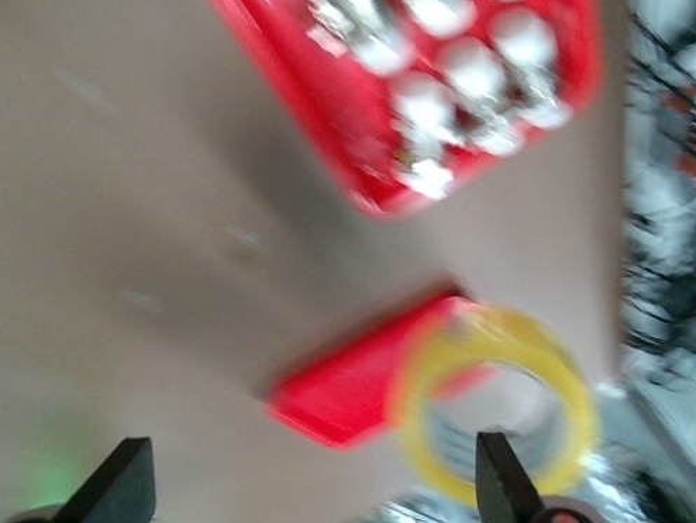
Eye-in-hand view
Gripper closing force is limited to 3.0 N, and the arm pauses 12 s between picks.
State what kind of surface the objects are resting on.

A plain grey-beige surface

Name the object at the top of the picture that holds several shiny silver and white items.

A red tray

Compare the depth of pixel (x=533, y=329) and pixel (x=162, y=358); which is closer to the camera?

Pixel (x=533, y=329)

How far is the plain red tray at (x=364, y=381) from where the picture was taken?

32.0 inches

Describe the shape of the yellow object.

It is a round ring with an open hole in the middle.

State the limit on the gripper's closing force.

The gripper's closing force is limited to 3.0 N.

What's the distance to pixel (x=352, y=360) from the camera position?

29.9 inches

